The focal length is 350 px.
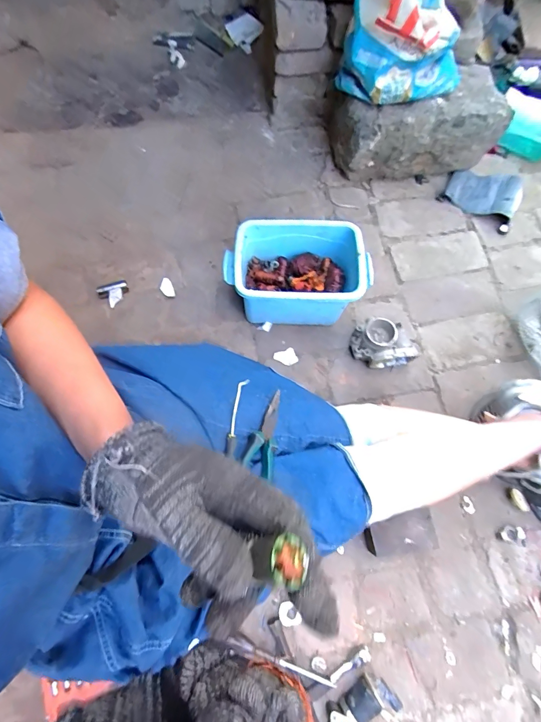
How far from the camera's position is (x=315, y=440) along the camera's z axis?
55.0 cm

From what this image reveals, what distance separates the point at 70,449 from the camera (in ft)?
0.802

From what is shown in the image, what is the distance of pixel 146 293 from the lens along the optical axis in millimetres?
897

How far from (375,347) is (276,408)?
358 millimetres

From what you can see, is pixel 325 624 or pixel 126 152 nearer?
pixel 325 624

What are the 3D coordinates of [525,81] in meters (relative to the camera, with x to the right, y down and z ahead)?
(0.684, -0.761, 1.089)

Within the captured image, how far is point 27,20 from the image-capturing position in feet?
3.726

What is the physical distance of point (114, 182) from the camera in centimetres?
102.3

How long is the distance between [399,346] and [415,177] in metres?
0.513

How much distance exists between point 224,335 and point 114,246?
0.402m

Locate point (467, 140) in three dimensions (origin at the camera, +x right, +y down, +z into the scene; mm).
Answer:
(449, -510, 905)

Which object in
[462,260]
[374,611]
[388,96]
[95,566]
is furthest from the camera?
[462,260]

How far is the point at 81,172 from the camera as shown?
100.5 centimetres

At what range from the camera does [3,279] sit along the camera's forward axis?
0.263m

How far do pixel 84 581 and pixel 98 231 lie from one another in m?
0.895

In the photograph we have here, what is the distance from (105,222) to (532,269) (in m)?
1.100

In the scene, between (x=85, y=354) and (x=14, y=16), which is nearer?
(x=85, y=354)

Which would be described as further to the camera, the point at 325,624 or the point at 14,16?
the point at 14,16

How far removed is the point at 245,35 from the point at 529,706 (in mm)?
1770

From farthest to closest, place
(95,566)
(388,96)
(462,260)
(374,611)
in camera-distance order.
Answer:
(462,260)
(388,96)
(374,611)
(95,566)

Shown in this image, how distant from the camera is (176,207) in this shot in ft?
3.319

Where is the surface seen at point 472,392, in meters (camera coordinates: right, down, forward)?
(0.438, 0.074, 0.840)

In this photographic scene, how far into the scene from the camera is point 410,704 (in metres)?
0.632
